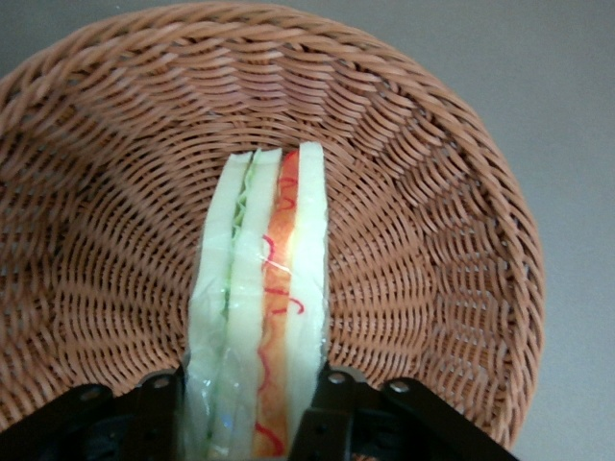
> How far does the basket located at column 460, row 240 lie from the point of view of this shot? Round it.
0.20 meters
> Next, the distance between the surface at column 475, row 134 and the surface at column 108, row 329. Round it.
0.22 meters
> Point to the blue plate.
I can't see the blue plate here.
